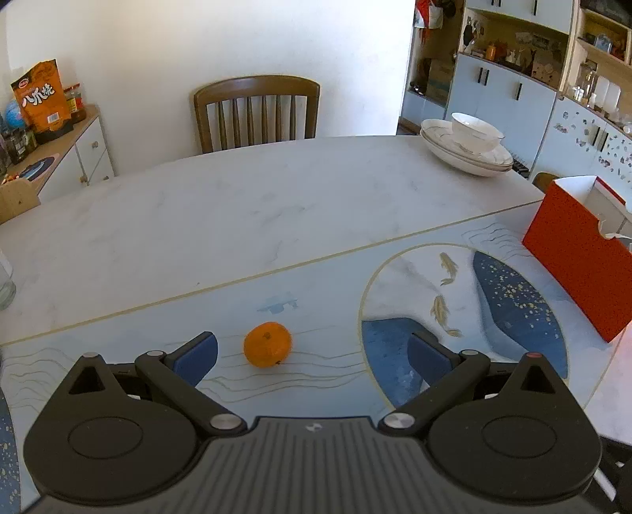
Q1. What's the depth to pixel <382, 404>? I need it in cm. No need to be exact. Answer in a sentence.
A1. The z-distance from the camera to pixel <382, 404> is 21 cm.

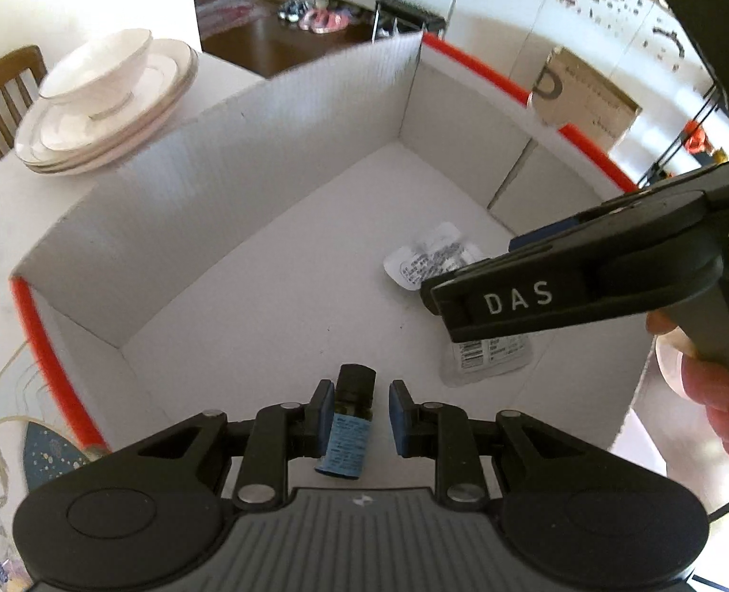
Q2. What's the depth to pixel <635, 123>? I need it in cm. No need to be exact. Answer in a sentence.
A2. The z-distance from the camera to pixel <635, 123> is 105 cm.

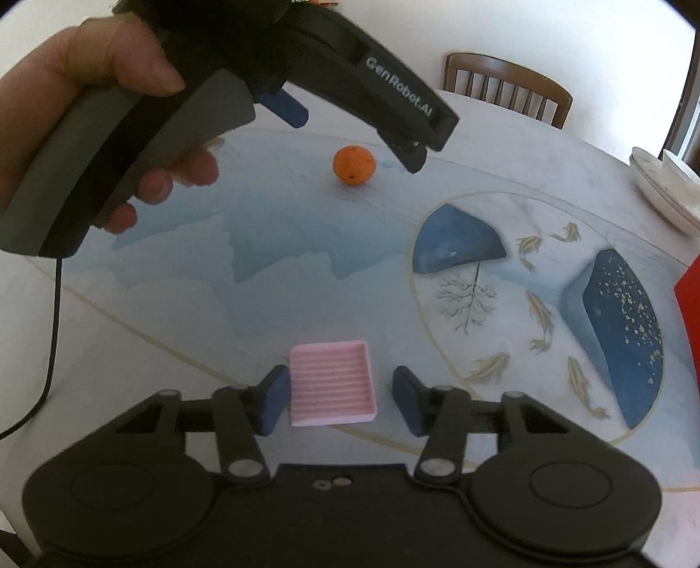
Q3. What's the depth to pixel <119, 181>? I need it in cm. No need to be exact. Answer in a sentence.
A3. The z-distance from the camera to pixel <119, 181> is 9 cm.

